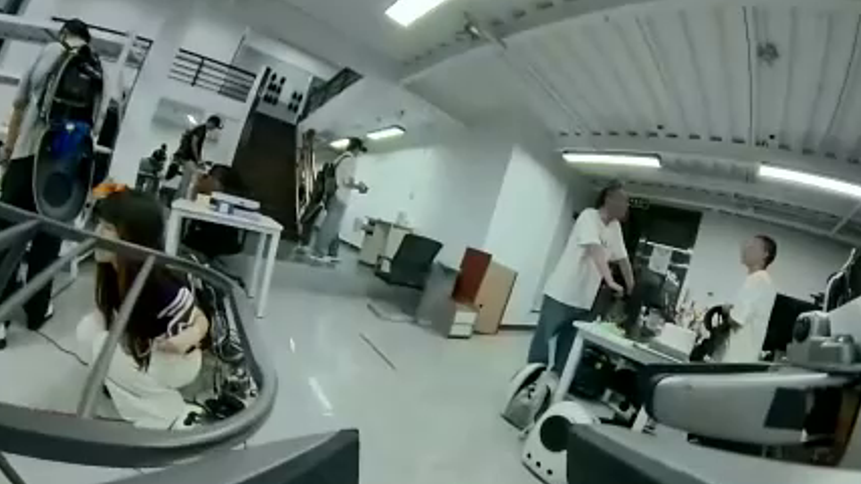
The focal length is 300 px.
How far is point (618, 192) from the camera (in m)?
2.138
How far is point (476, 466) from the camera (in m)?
1.345
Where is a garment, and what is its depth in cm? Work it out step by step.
Position in the image: (575, 279)
Opposite edges: (565, 302), (603, 220)
Size in the image = sqrt((603 - 565)^2 + (302 - 220)^2) = 90 px
True size ≈ 69.3 cm
Depth = focal length * true size / size in the image = 300 * 69.3 / 90 = 231.0 cm
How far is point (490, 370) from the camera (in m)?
2.729
